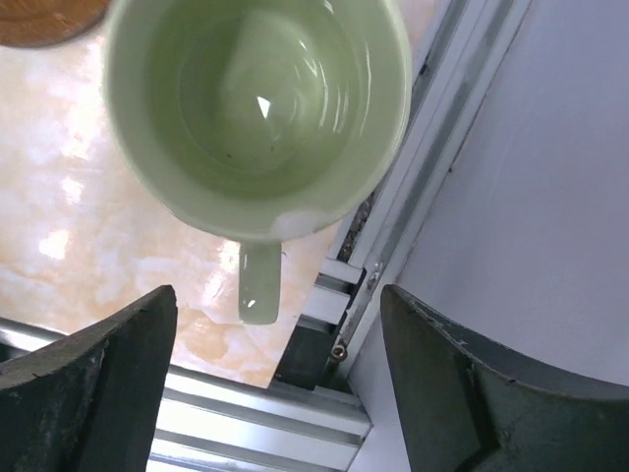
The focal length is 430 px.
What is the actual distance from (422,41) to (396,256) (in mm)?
129

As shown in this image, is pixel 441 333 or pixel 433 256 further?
pixel 433 256

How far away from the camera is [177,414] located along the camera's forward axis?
0.821ft

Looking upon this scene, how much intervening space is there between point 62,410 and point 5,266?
0.18 meters

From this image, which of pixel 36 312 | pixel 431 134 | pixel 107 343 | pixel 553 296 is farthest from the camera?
pixel 431 134

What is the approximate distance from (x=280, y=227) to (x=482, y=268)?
140mm

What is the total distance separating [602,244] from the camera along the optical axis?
0.559 ft

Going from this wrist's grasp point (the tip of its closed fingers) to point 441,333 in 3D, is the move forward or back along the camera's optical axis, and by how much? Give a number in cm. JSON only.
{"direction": "back", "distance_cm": 4.8}

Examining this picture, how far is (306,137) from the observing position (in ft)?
0.65

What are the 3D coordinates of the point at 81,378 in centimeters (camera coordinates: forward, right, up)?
(7.7, -4.4, -2.7)

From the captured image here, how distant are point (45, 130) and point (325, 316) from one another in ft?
0.61

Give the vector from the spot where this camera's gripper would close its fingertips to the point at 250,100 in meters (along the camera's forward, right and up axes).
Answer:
(0.050, -0.018, 0.085)

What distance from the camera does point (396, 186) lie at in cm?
26.2

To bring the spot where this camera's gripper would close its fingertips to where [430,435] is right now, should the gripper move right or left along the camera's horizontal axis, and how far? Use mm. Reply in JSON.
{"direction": "right", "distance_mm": 40}

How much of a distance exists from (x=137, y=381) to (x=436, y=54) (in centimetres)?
21.3

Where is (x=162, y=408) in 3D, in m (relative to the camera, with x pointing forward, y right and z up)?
(0.247, -0.091, -0.103)

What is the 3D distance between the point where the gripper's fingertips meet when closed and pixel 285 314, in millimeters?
100

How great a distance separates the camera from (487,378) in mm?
76

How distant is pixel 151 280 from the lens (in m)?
0.23

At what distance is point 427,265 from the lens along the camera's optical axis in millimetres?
271

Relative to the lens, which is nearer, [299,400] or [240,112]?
[240,112]

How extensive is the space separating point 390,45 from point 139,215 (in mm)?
151

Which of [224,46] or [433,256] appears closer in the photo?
[224,46]

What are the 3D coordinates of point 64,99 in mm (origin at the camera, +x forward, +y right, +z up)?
(193, -118, 64)

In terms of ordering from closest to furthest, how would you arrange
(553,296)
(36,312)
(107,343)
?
(107,343) → (553,296) → (36,312)

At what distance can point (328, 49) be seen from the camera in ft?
0.56

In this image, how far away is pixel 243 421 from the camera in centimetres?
25.9
